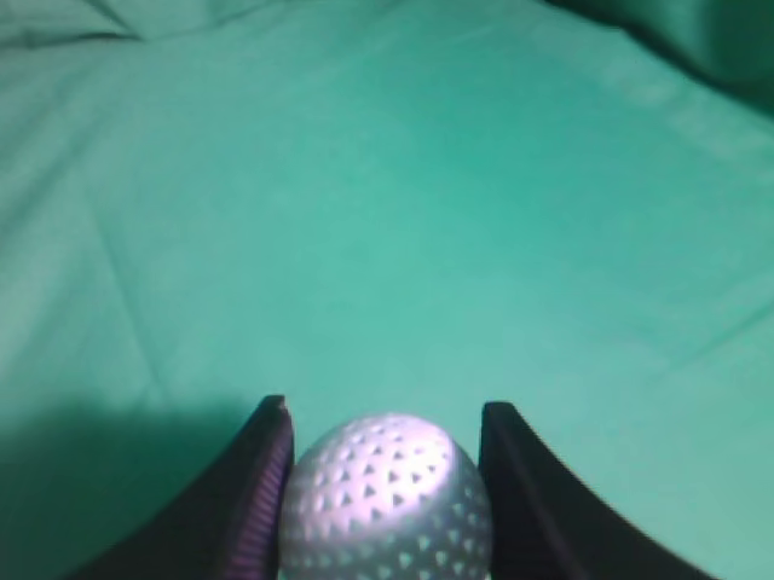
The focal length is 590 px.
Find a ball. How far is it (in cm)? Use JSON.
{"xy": [385, 500], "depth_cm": 9.2}
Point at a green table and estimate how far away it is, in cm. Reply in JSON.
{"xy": [399, 218], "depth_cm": 27.9}
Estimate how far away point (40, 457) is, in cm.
20.1
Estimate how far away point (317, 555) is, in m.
0.09
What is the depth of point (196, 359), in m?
0.23
